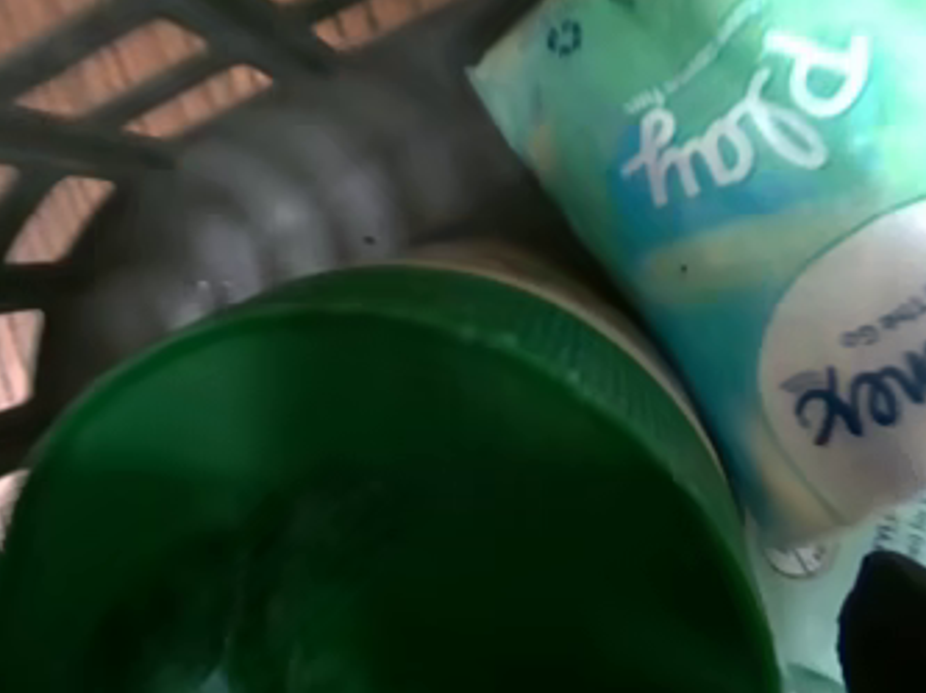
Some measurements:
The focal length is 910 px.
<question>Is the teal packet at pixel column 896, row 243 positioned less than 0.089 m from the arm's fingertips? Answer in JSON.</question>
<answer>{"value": true}</answer>
